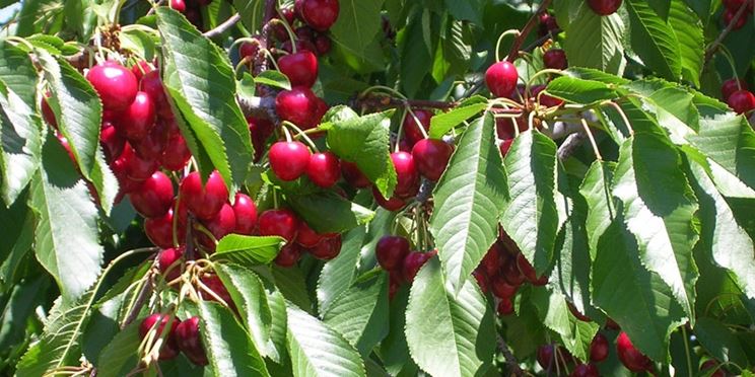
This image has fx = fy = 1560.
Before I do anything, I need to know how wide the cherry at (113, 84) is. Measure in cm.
2.5 cm
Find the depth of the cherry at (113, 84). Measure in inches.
29.2 in
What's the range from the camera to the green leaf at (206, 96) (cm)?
75.4 cm
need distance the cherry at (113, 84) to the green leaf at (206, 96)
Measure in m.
0.045 m
